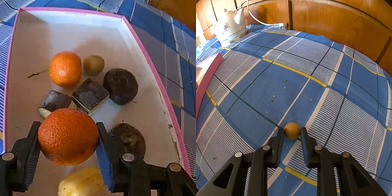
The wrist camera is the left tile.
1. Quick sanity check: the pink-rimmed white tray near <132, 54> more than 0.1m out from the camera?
yes
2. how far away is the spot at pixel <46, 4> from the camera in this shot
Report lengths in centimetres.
27.4cm
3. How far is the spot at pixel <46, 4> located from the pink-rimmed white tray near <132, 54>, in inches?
7.8in
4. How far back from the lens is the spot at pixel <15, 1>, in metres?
0.251m
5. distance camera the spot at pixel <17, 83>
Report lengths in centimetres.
16.9cm
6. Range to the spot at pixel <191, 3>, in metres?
0.419m
